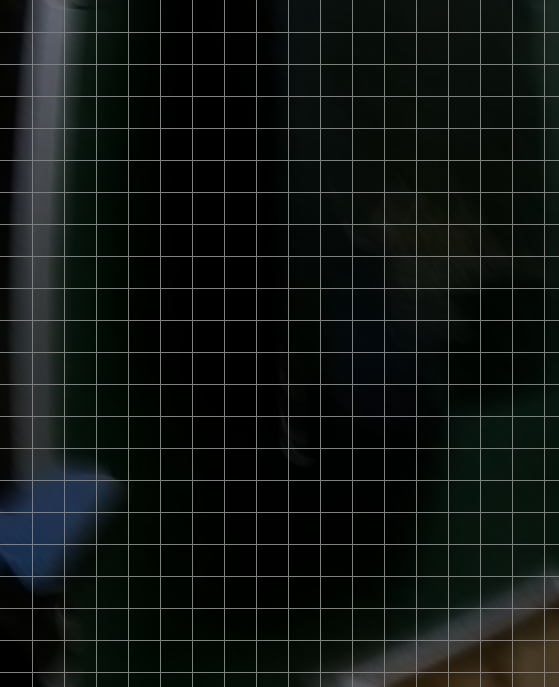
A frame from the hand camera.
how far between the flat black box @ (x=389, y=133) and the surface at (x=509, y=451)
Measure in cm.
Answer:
23.9 cm
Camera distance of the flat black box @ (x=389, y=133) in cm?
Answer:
27.0 cm
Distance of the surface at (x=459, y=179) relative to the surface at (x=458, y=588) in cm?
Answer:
24.6 cm
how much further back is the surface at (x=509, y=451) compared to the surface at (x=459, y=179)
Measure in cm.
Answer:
13.7 cm
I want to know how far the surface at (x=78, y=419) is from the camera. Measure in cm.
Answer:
26.6 cm
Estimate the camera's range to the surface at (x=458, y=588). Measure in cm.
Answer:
41.5 cm
